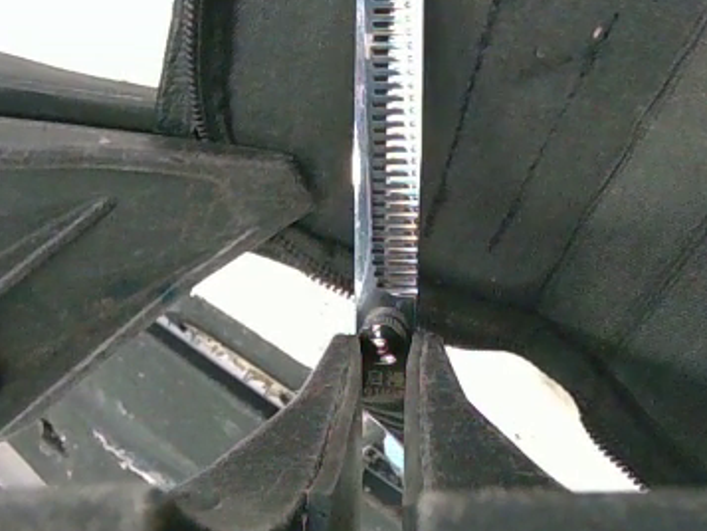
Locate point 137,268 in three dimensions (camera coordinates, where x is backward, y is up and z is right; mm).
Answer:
(-151, -1, -40)

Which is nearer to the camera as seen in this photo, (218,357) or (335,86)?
(335,86)

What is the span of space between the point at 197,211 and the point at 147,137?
1.6 centimetres

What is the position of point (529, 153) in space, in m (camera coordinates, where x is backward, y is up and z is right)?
(-0.151, 0.022, 0.035)

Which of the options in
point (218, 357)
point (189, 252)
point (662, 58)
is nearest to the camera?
point (662, 58)

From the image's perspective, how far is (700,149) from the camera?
132 mm

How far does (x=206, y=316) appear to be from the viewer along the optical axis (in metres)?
0.271

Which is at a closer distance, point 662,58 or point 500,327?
point 662,58

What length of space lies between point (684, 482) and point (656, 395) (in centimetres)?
1.7

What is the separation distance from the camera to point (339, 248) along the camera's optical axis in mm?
159

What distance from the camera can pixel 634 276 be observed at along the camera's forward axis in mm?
149

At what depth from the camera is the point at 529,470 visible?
0.082 metres

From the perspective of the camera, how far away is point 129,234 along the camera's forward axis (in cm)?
14.6

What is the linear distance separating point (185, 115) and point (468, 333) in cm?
7.5

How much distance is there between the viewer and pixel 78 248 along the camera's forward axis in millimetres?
145

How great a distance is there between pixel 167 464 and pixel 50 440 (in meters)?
0.096

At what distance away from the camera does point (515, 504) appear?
33 millimetres

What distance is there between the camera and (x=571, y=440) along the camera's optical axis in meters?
0.175

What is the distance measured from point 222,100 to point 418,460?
0.086 m

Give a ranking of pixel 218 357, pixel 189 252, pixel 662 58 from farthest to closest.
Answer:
pixel 218 357, pixel 189 252, pixel 662 58

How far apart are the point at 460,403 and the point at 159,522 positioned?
74 millimetres

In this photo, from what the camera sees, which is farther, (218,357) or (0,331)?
(218,357)

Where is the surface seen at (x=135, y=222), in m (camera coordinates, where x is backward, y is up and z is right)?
(-0.145, 0.008, -0.039)
